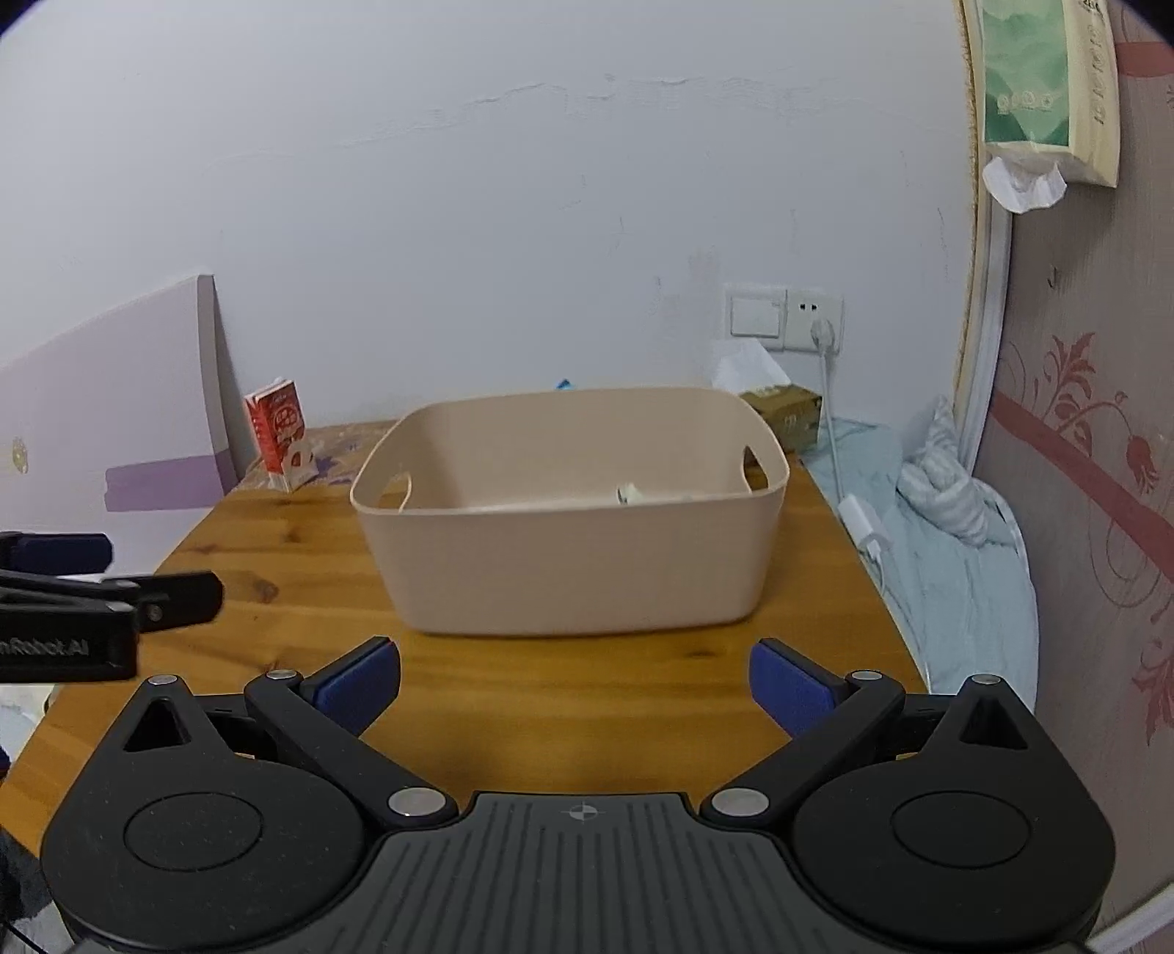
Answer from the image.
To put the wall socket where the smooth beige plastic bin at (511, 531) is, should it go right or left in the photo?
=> Left.
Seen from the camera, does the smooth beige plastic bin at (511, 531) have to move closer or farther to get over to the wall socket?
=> Farther.
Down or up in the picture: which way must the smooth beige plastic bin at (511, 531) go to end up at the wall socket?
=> Up.
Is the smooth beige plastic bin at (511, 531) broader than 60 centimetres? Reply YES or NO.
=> NO.
